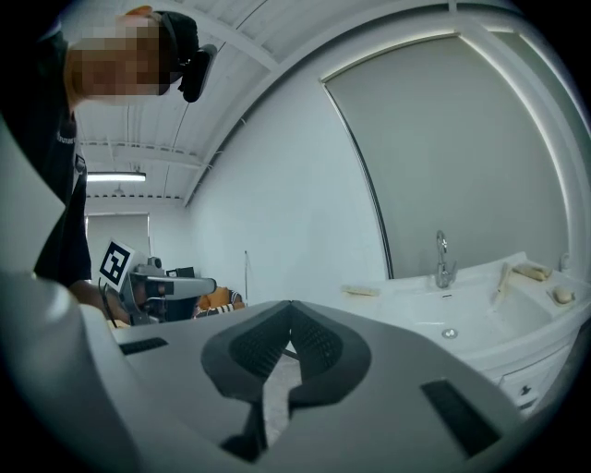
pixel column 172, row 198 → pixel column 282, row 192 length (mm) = 3657
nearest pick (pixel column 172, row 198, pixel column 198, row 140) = pixel column 198, row 140
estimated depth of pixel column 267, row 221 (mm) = 1189
